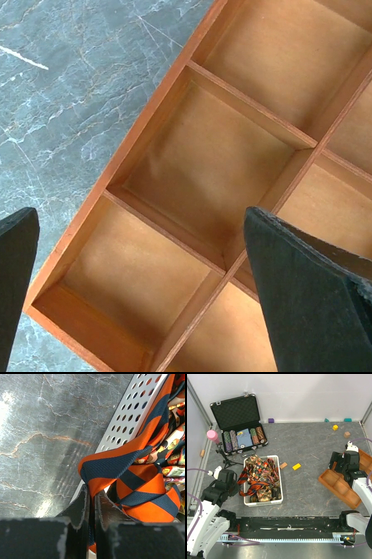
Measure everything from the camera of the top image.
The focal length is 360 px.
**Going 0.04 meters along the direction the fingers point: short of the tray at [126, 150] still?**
yes

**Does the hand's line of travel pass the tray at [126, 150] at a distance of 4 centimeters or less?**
yes

